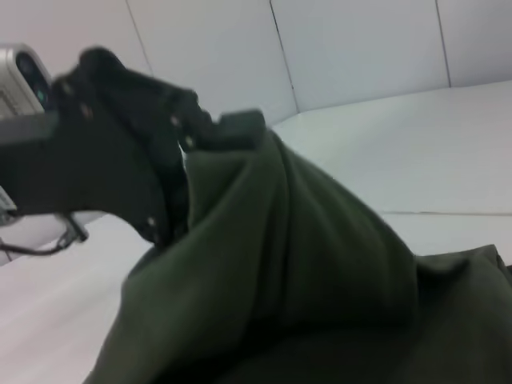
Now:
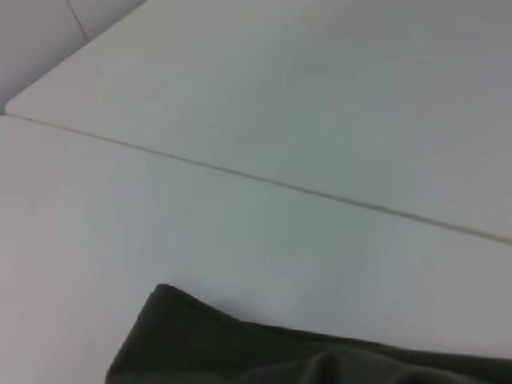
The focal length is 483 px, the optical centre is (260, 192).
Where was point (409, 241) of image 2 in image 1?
[422, 222]
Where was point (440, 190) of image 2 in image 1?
[447, 199]
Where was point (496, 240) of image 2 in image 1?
[485, 214]
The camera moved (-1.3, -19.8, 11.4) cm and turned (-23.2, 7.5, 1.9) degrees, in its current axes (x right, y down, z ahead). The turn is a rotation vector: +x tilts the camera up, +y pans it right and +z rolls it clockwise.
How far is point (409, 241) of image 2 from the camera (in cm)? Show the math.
Match in image 1: (422, 222)
Lens distortion: small
Without the rotation = (422, 222) rotated by (23.2, -7.5, -1.9) degrees = (359, 17)
Shift in y = 17 - 241 = -224 px
Pixels from centre = 17 - 192 = -175 px
Depth = (focal length * move down - pixels from centre * move ahead) / shift = (483 * (-19.8) - (-175) * 11.4) / (-224) = (-9563.4 - (-1995)) / (-224) = -7568.4 / (-224) = 33.8 cm
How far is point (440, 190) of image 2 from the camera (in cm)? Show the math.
Match in image 1: (447, 199)
Lens distortion: small
Without the rotation = (447, 199) rotated by (23.2, -7.5, -1.9) degrees = (385, -9)
Shift in y = -9 - 190 = -199 px
Pixels from centre = -9 - 192 = -201 px
Depth = (focal length * move down - pixels from centre * move ahead) / shift = (483 * (-19.8) - (-201) * 11.4) / (-199) = (-9563.4 - (-2291.4)) / (-199) = -7272 / (-199) = 36.5 cm
